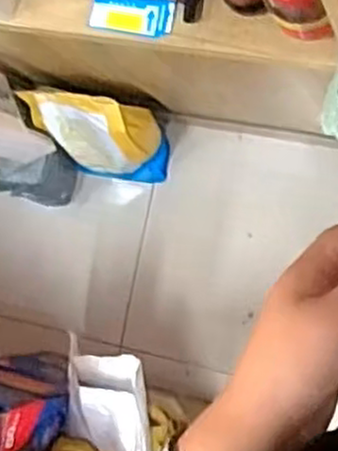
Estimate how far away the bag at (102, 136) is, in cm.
135.9
